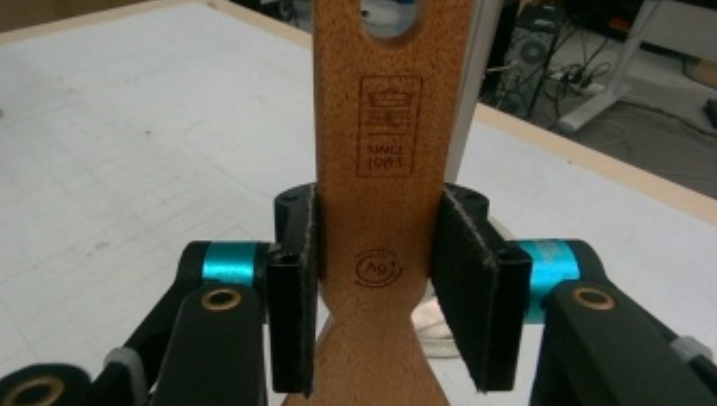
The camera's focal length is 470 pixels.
### Which is at less depth: point x=378, y=224 or point x=679, y=9?
point x=378, y=224

### Camera-to-burnt-in stamp located at x=391, y=123 range, in mm?
about 86 mm

### Can you tell if point x=301, y=357 is closer to the camera than point x=95, y=194? (Y/N)
Y

### From the camera's point of view, which is nearer: point x=187, y=136 or point x=672, y=127?
point x=187, y=136

### Where along the depth axis is point x=550, y=108, counting from the camera, in mm?
about 1894 mm

